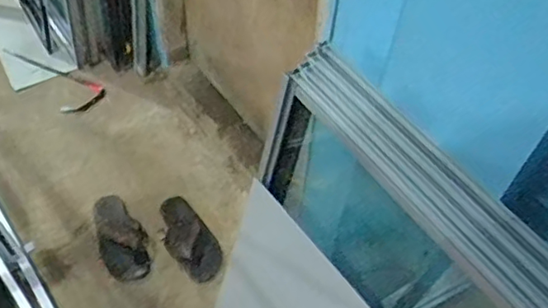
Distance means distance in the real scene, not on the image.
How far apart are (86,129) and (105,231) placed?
1.397ft

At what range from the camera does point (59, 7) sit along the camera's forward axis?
1.954 meters

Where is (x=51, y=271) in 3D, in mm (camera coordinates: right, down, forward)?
(-596, 315, 1536)

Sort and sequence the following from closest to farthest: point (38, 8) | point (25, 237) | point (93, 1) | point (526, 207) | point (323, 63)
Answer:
point (526, 207), point (323, 63), point (25, 237), point (93, 1), point (38, 8)

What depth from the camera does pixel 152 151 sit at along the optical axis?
182.8cm

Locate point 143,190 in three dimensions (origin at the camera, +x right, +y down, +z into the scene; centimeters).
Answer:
(-40.0, 11.2, 175.2)

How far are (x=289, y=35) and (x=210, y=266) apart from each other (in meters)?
0.660

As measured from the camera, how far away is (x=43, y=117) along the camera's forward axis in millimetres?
1875

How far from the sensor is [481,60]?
728mm

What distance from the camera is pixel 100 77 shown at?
2030 mm

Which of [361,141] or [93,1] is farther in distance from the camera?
[93,1]

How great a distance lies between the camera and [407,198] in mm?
735

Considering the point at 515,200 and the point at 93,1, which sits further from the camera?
the point at 93,1

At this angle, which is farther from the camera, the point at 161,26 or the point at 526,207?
the point at 161,26

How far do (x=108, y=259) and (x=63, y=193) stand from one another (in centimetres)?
29.7

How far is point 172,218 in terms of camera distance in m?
1.619

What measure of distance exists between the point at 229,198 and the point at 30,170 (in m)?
0.618

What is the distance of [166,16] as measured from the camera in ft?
5.855

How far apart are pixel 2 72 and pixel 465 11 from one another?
175.0 centimetres

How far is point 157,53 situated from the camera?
1.908 metres

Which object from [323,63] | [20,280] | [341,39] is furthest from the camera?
[20,280]

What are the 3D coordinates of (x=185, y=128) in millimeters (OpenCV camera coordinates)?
(-286, -81, 1850)

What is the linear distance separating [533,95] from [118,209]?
121.0 cm
